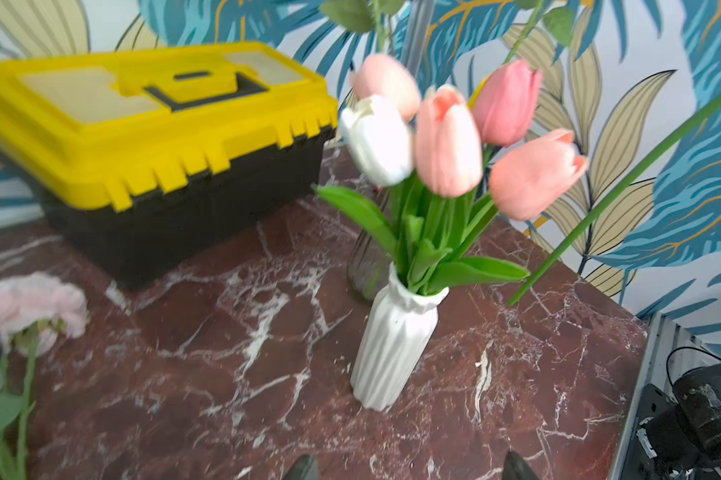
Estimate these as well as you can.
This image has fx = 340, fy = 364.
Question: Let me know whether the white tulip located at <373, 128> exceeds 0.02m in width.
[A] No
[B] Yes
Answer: B

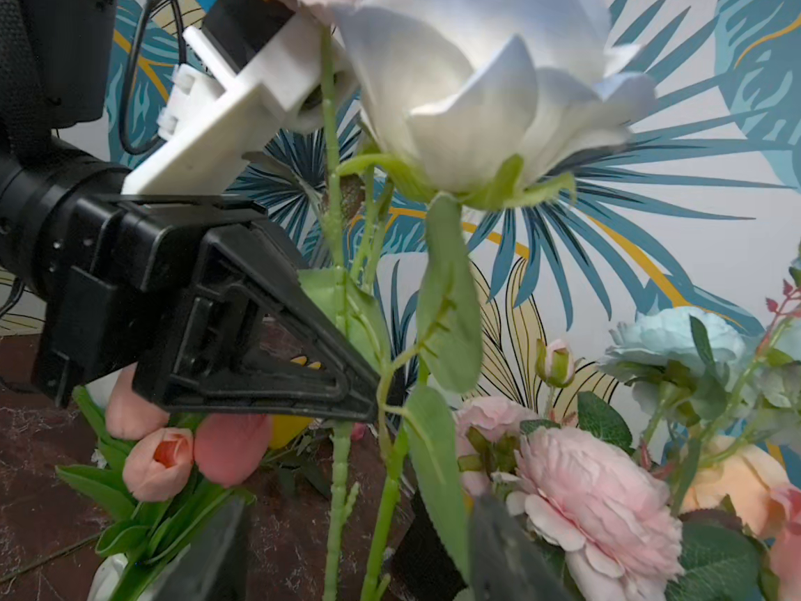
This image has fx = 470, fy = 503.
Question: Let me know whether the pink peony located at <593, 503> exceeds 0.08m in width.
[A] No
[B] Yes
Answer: A

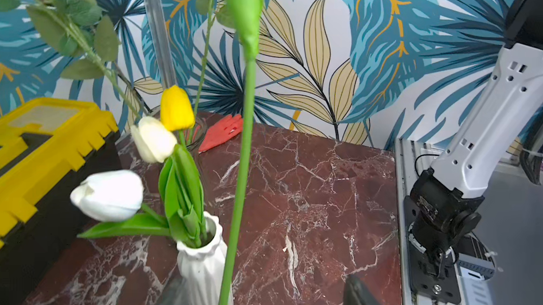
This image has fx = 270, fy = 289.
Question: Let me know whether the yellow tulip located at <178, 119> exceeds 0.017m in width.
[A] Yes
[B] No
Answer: A

